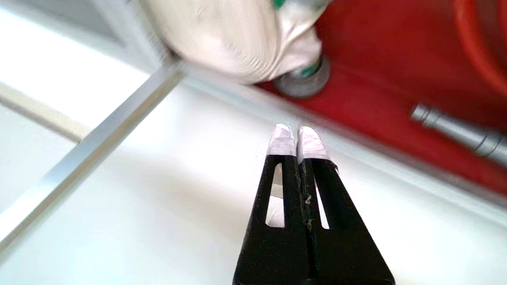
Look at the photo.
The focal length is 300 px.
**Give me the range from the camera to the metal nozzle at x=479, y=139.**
roughly 0.458 meters

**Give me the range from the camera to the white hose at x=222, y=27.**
roughly 0.373 meters

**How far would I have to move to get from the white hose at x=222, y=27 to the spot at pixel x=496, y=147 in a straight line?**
roughly 0.456 meters

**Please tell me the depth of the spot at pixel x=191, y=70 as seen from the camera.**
roughly 0.504 meters

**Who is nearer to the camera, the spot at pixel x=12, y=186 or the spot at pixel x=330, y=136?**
the spot at pixel x=330, y=136

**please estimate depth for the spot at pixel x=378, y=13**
roughly 0.398 meters

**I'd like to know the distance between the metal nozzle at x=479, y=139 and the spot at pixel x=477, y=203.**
roughly 0.102 meters

